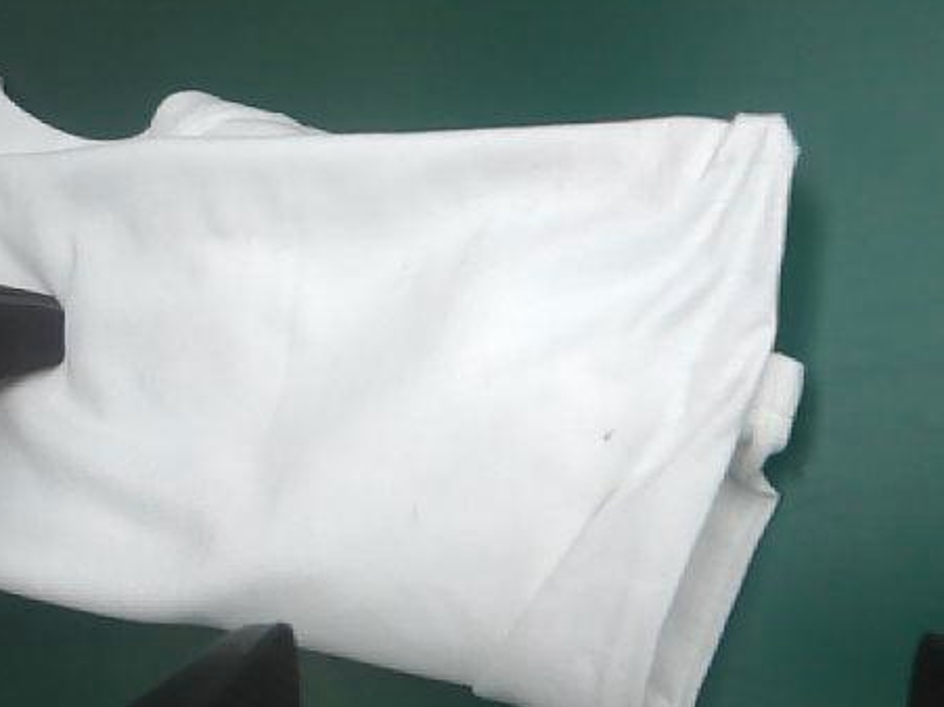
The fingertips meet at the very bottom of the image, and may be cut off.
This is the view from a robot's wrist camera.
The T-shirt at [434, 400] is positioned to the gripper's left.
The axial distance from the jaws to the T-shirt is 16.9 centimetres.
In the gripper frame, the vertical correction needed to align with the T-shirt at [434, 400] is 2.1 centimetres down.
